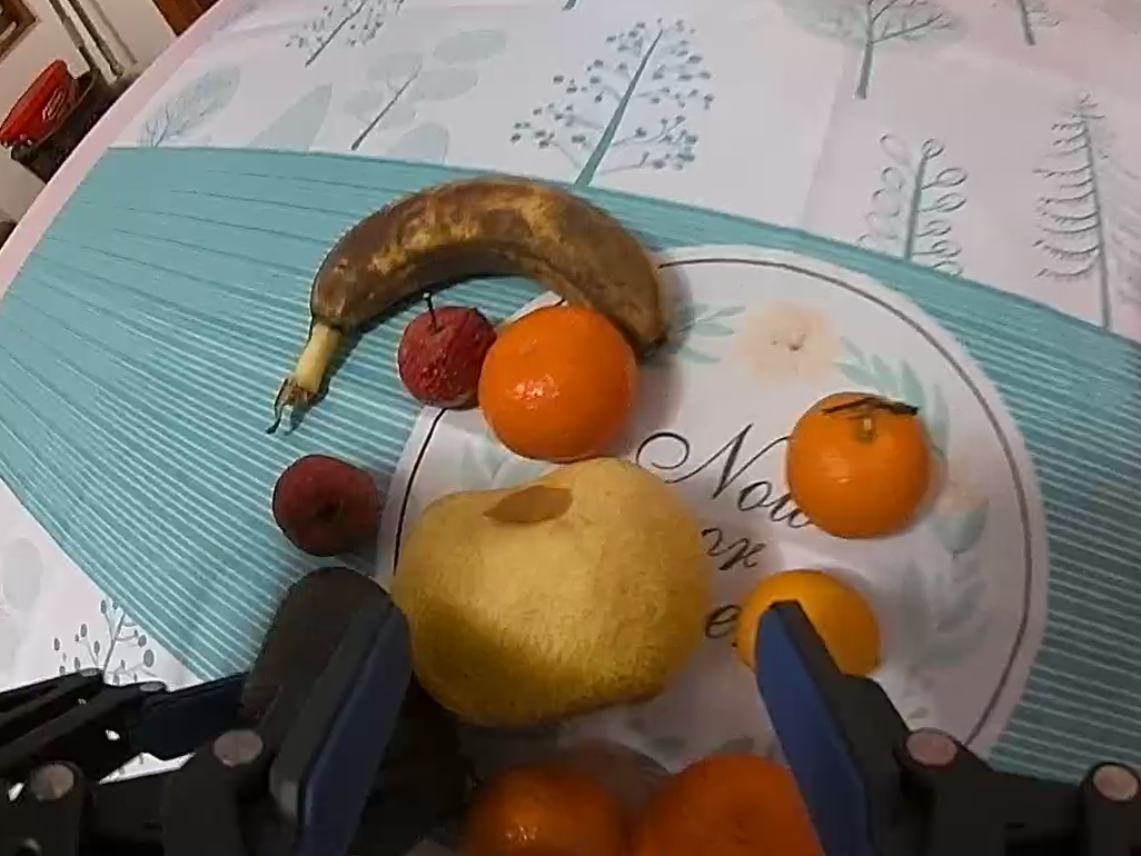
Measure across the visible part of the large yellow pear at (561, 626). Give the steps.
True size ~ 4.9 cm
Opposite edges: (526, 484), (583, 710)
Size in pixels = sqrt((583 - 526)**2 + (710 - 484)**2) = 233 px
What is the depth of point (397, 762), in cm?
13.7
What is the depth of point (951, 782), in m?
0.068
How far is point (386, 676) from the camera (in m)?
0.103
